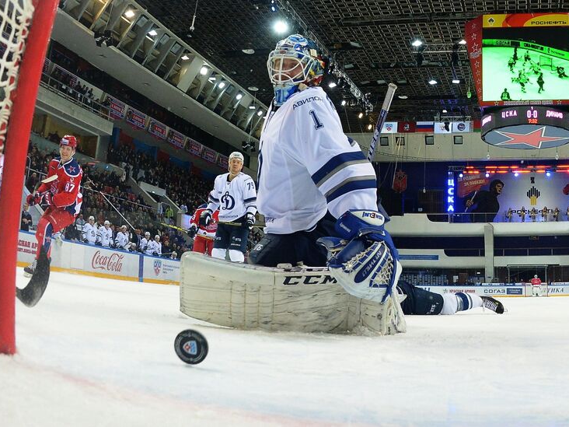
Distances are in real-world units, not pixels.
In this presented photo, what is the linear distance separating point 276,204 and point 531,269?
77.7 ft

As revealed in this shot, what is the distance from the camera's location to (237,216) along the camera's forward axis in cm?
609

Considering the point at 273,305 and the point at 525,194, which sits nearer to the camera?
the point at 273,305

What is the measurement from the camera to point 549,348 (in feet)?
6.09

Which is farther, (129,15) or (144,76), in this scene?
(144,76)

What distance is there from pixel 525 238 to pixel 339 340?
2455 centimetres

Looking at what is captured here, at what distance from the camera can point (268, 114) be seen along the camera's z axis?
8.84ft

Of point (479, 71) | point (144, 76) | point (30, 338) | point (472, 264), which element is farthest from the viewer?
point (472, 264)

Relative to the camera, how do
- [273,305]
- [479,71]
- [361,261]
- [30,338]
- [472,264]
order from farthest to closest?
[472,264]
[479,71]
[273,305]
[361,261]
[30,338]

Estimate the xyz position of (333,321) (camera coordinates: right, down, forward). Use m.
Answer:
(0.20, 0.43, 2.37)

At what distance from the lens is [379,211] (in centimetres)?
202

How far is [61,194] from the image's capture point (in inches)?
174

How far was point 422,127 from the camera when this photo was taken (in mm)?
23204

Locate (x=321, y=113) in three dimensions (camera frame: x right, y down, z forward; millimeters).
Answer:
(138, -374, 2224)

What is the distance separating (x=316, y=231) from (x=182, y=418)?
1868mm

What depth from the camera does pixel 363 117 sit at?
2230cm

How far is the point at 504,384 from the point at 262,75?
18190 mm

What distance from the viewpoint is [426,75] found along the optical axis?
18.5 m

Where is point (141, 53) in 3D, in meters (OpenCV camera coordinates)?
(-3.82, -4.27, 15.87)

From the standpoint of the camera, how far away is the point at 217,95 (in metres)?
19.3

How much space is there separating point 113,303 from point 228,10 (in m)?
12.1

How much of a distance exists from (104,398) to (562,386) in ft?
2.91

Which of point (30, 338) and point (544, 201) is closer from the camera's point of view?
point (30, 338)
